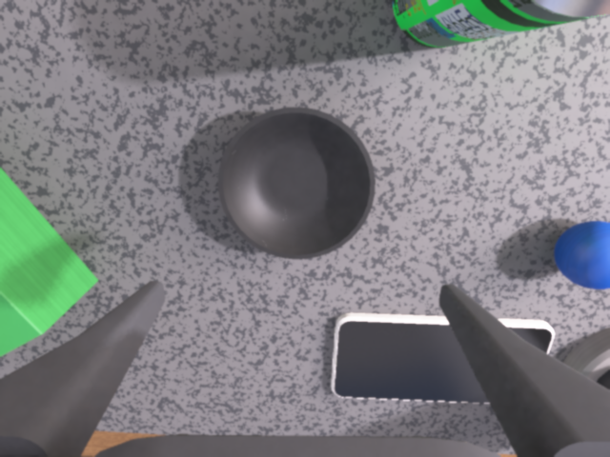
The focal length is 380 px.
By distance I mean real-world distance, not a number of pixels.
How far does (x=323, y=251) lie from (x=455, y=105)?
118mm

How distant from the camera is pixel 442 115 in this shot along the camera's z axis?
230 millimetres

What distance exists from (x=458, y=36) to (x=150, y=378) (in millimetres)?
317

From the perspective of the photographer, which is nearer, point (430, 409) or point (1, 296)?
point (1, 296)

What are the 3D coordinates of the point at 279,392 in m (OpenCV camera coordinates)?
(-0.021, 0.135, 0.315)

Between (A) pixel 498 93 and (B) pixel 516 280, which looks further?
(B) pixel 516 280

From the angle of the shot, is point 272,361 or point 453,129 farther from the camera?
point 272,361

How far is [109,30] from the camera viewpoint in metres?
0.217

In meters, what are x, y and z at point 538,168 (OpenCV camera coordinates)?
(0.147, -0.038, 0.241)

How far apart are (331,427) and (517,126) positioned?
273mm

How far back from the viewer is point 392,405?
0.317m

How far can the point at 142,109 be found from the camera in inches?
9.14

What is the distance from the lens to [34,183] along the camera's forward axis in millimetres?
251

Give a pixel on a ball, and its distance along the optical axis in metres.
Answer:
(585,254), 0.225 metres

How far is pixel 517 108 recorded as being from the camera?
0.228 m

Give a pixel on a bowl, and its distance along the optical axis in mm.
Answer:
(296, 183), 244 mm

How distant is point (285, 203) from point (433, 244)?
10.5 centimetres

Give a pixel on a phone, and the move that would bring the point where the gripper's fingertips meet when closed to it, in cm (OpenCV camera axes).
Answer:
[412,357], offset (8.2, 7.8, 17.1)

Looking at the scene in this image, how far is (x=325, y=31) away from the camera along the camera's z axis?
0.704 feet

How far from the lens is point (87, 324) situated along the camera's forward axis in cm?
29.3
